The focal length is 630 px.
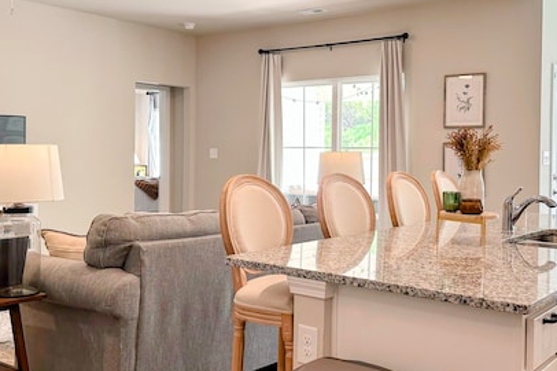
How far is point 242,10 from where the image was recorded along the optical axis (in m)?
6.56

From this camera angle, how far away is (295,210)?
3.70 metres

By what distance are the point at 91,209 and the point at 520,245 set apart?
213 inches

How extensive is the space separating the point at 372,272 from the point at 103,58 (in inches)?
235

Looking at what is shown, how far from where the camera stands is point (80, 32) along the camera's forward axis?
693 cm

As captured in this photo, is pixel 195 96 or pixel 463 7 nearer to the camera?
pixel 463 7

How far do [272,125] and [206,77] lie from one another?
52.4 inches

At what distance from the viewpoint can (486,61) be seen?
222 inches

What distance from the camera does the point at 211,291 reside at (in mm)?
3088

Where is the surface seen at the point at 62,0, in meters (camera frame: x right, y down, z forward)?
(-2.07, -1.77, 6.43)

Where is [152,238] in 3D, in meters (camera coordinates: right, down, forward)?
(-0.56, 0.24, 2.90)

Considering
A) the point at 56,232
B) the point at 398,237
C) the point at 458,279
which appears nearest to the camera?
the point at 458,279

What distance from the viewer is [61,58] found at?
22.2ft

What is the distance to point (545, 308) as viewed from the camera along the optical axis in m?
1.56

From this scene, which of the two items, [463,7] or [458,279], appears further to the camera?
[463,7]

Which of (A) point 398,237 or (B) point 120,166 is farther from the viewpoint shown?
(B) point 120,166

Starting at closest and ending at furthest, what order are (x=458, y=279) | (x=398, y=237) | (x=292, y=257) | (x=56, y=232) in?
(x=458, y=279), (x=292, y=257), (x=398, y=237), (x=56, y=232)

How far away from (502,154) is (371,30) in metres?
1.89

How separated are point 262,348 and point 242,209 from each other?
3.92 feet

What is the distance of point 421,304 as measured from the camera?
167 centimetres

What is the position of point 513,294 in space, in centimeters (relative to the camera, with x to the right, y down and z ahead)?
(58, 27, 150)

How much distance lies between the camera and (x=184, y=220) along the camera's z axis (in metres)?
3.05

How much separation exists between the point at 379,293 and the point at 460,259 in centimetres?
45
